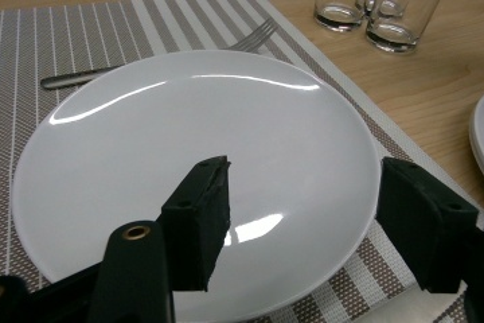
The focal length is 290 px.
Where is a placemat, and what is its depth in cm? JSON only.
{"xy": [53, 41], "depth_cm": 25.6}
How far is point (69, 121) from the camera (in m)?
0.18
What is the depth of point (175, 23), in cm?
29.7
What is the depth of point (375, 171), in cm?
17.4
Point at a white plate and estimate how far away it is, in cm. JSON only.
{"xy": [186, 108], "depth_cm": 21.1}
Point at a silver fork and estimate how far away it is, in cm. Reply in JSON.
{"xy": [62, 81], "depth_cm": 21.7}
